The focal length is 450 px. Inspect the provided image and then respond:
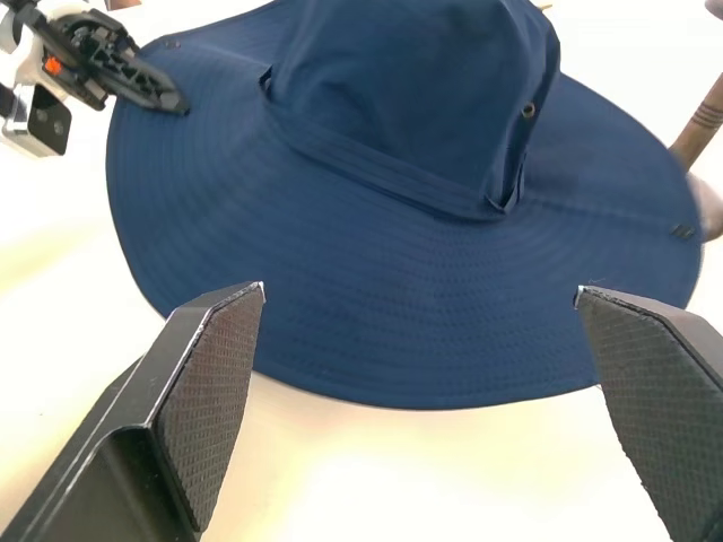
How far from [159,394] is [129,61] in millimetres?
292

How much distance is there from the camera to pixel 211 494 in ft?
0.236

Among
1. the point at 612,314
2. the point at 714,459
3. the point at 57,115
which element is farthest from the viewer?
the point at 57,115

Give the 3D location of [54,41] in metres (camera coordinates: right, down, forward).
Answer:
(-0.182, -0.139, 0.267)

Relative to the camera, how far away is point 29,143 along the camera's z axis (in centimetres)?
26.4

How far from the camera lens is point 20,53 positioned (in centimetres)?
26.0

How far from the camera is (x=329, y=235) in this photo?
197 millimetres

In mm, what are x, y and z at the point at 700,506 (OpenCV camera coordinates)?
(52, 36, 67)

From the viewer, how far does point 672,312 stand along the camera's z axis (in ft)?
0.256

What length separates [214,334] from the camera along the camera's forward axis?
0.076 meters

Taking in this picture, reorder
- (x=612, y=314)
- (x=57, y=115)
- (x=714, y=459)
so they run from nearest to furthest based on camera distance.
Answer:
1. (x=714, y=459)
2. (x=612, y=314)
3. (x=57, y=115)

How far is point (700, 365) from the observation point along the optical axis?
66 mm

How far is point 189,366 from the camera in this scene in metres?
0.066

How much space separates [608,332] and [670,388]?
0.021 meters

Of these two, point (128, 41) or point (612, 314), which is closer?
point (612, 314)

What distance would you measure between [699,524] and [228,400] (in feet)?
0.258

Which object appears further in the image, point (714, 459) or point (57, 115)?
point (57, 115)

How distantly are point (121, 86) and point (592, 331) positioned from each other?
29.9cm

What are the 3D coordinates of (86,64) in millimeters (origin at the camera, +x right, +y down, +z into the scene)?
(-171, -131, 279)

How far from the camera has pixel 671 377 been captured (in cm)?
7.2

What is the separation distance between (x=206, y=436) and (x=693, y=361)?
77mm
